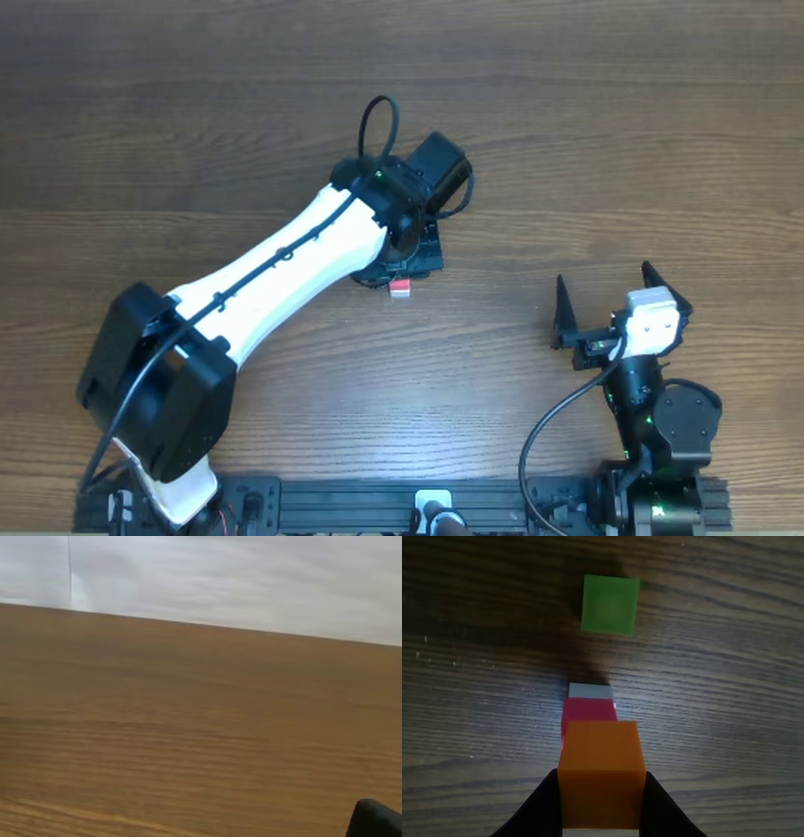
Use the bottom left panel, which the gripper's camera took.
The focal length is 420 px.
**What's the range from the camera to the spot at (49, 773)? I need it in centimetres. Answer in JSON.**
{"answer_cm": 33.9}

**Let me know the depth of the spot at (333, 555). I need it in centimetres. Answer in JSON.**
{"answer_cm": 57.7}

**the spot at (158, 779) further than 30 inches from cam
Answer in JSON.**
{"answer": false}

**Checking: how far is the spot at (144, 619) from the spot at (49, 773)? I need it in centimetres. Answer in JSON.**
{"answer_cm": 34.8}

